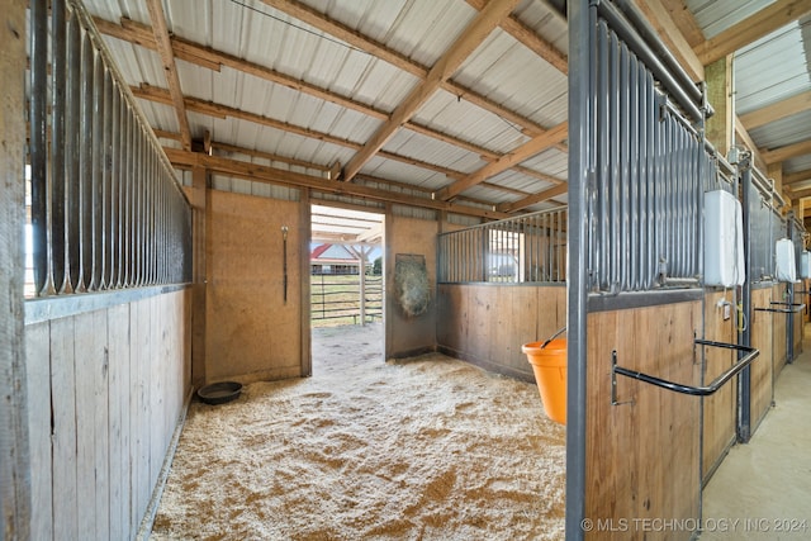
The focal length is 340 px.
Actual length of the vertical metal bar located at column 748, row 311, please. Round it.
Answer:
7 ft
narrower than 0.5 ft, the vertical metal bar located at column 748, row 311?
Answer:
yes
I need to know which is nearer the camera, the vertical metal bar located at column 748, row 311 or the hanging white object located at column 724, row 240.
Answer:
the hanging white object
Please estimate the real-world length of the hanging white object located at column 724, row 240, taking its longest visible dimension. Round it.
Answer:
2 ft
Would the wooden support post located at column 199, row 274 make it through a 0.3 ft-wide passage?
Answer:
no
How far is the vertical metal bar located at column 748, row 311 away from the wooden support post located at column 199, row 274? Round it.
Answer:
16 ft
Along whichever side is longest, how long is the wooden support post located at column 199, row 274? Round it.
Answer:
8 ft
